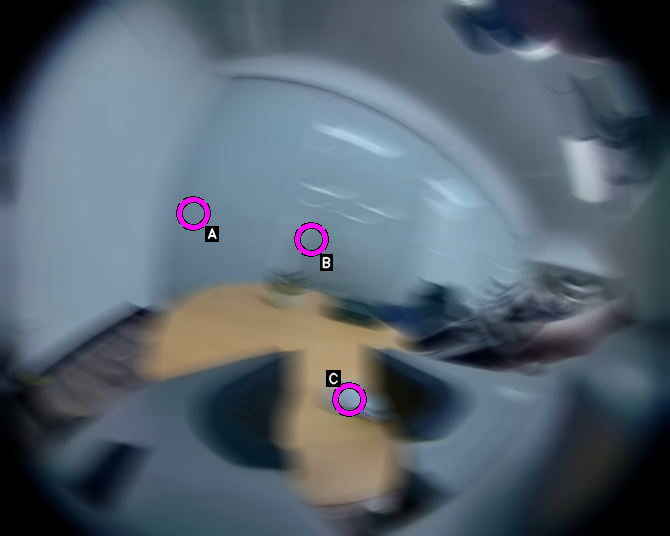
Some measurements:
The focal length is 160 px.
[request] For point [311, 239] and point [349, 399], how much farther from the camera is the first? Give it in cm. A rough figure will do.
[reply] around 94 cm
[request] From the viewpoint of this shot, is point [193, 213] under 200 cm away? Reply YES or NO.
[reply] YES
